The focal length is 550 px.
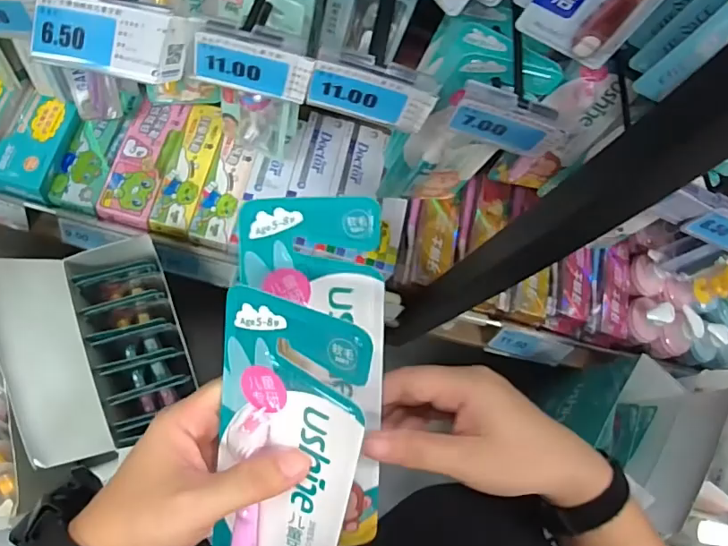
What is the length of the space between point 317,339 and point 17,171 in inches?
17.13

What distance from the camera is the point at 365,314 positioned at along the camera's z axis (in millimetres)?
294

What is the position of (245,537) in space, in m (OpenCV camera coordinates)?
(-0.064, 0.147, 0.275)

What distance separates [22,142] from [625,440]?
716 mm

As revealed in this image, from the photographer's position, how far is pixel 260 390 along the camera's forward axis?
25.4 centimetres

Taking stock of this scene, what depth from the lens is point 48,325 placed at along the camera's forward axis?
1.249 ft

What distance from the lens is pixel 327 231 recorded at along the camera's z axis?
0.279m

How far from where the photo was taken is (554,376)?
2.327 feet

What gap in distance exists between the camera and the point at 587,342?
630 millimetres

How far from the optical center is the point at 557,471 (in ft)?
0.941

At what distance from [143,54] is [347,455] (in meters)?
0.226

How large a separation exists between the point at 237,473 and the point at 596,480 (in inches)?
8.03

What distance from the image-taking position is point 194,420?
0.257m

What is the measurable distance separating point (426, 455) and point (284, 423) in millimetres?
85

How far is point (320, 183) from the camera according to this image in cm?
56.1

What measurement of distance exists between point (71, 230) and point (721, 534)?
72.7 centimetres

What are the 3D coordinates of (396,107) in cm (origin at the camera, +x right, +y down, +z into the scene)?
(1.8, -9.1, 29.4)

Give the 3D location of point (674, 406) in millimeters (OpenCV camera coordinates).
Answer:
(342, 148, 523)
